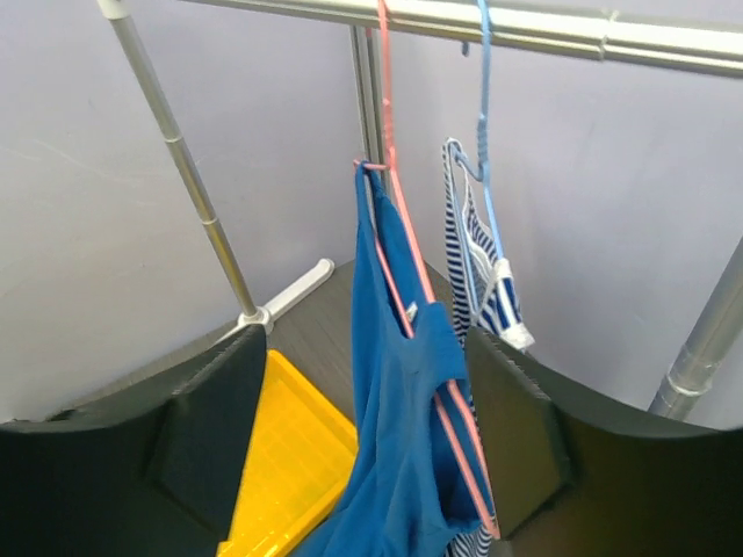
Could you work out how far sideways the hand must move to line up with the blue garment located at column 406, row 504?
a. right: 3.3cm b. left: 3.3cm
a
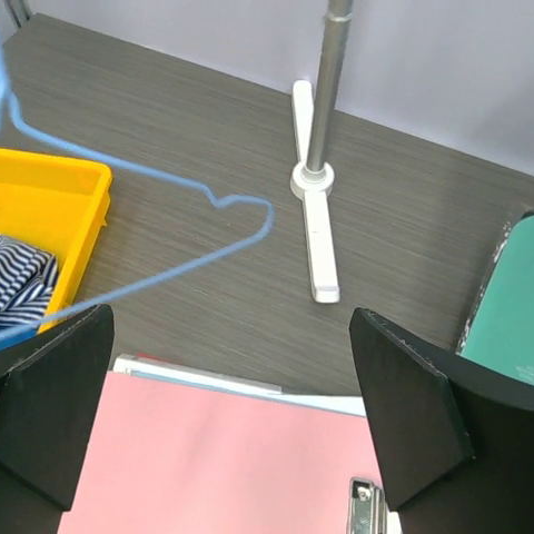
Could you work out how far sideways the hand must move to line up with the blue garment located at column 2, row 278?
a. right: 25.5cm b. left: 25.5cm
b
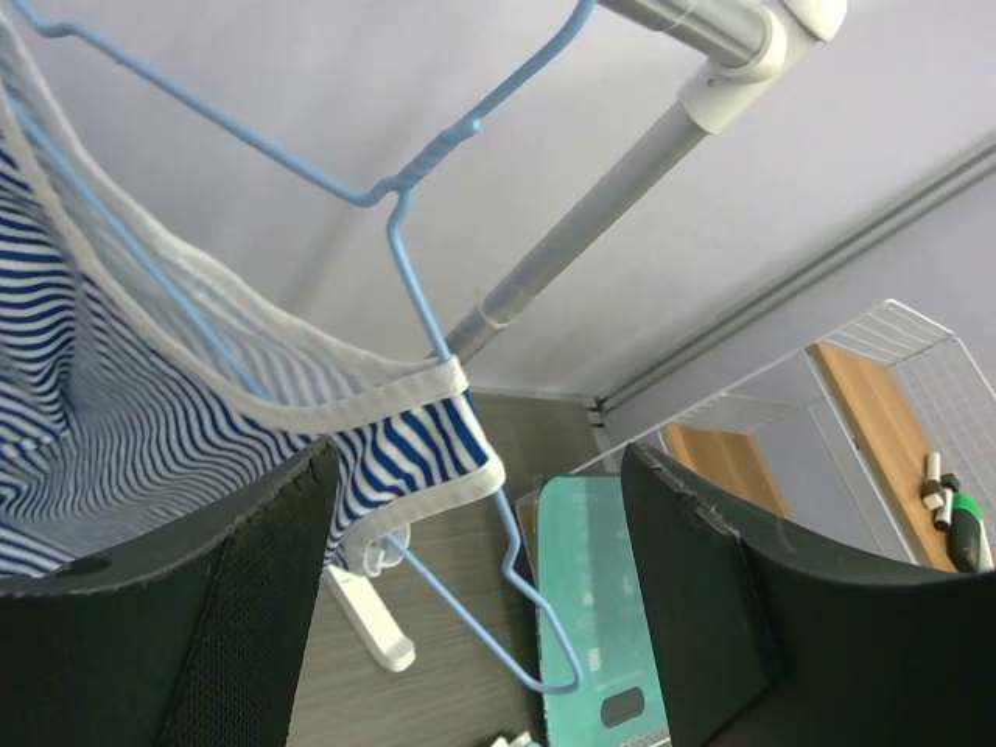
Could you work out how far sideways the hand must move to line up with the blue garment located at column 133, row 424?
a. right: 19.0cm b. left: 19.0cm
b
